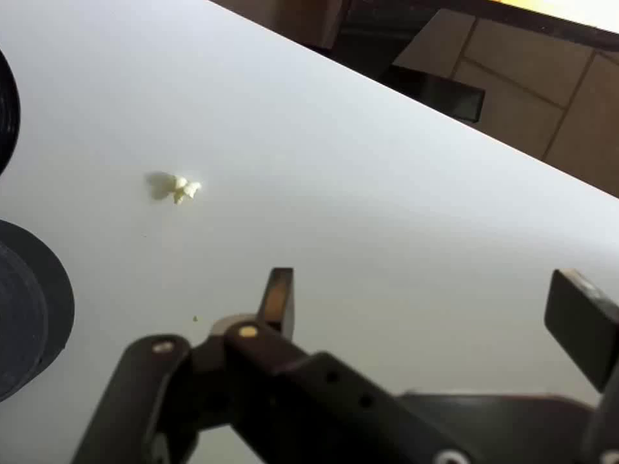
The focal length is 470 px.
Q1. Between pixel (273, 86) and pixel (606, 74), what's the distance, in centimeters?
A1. 115.9 centimeters

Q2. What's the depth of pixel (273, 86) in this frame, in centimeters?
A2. 41.8 centimeters

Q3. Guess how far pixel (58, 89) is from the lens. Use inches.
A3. 16.2 inches

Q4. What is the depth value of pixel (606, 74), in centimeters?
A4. 120.3 centimeters

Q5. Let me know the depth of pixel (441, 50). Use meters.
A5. 1.182 meters

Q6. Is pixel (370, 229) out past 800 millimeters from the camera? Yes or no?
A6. no

